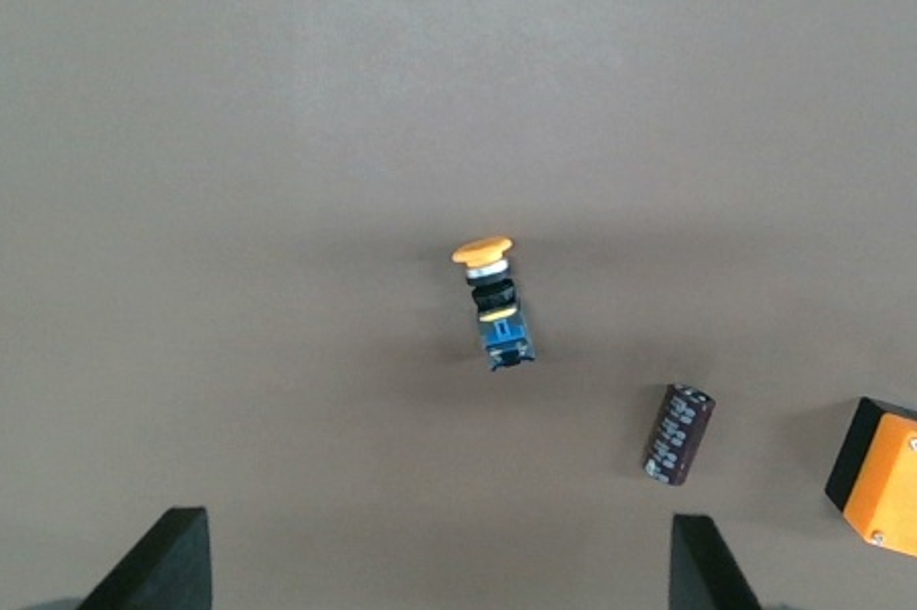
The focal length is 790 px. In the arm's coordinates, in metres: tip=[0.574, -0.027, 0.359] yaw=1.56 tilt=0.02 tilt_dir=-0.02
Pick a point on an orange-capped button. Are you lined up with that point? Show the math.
Orange-capped button: at (495, 299)
Going straight down, the gripper lands at: (476, 268)
Gap right in the image ≈ 0.011 m
Gap up in the image ≈ -0.020 m
Image right, in the arm's axes = (cos(yaw), sin(yaw)) = (cos(1.56), sin(1.56)) = (0.011, 1.000)
Image up, in the arm's axes = (-sin(yaw), cos(yaw)) = (-1.000, 0.011)
Move = gap right × image right + gap up × image up = 0.011 × (0.011, 1.000) + (-0.020) × (-1.000, 0.011) = (0.020, 0.011) m
New position = tip + move = (0.574, -0.027) + (0.020, 0.011) = (0.594, -0.016) m
Distance to move = √(0.020² + 0.011²) = 0.023 m
Lined up (within 0.02 m)? 0.023 ≥ 0.02, so no
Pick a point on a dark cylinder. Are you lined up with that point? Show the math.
Dark cylinder: at (682, 432)
Going straight down, the gripper lands at: (476, 268)
Gap right in the image ≈ 0.132 m
Gap up in the image ≈ -0.110 m
Image right, in the arm's axes = (cos(yaw), sin(yaw)) = (cos(1.56), sin(1.56)) = (0.011, 1.000)
Image up, in the arm's axes = (-sin(yaw), cos(yaw)) = (-1.000, 0.011)
Move = gap right × image right + gap up × image up = 0.132 × (0.011, 1.000) + (-0.110) × (-1.000, 0.011) = (0.111, 0.131) m
New position = tip + move = (0.574, -0.027) + (0.111, 0.131) = (0.685, 0.104) m
Distance to move = √(0.111² + 0.131²) = 0.172 m
Lined up (within 0.02 m)? 0.172 ≥ 0.02, so no
